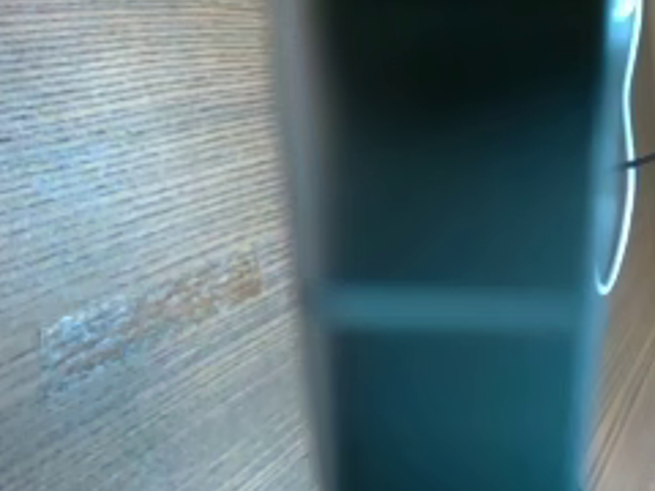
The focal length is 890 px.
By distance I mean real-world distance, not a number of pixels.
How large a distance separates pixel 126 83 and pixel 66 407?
8.6cm

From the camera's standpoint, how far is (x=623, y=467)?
72.2 centimetres

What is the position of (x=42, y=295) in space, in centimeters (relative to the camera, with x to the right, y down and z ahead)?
(-6.7, 1.1, 22.7)

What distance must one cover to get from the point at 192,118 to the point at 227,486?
0.366 ft

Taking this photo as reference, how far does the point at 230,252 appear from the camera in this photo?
28.7 cm

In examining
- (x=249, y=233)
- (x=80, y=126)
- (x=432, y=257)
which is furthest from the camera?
(x=249, y=233)

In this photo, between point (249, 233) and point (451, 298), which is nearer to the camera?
point (451, 298)

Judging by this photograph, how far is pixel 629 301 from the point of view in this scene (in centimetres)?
76.5

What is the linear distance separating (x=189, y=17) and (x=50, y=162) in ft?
0.229

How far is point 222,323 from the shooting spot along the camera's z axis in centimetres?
28.3

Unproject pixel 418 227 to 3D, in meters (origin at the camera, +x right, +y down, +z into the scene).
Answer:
(0.005, -0.001, 0.047)

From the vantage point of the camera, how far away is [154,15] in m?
0.261

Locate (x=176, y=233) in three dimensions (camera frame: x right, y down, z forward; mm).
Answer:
(-42, -4, 266)

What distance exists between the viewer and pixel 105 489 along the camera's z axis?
243mm

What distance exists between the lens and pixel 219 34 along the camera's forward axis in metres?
0.285

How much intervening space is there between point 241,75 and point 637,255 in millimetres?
595

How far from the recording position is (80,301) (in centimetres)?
23.6

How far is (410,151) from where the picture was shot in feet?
0.147

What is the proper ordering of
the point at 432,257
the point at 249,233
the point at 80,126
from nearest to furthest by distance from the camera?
the point at 432,257 → the point at 80,126 → the point at 249,233

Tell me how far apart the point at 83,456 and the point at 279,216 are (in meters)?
0.105

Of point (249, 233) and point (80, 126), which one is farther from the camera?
point (249, 233)

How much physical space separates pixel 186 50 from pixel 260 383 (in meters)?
0.108
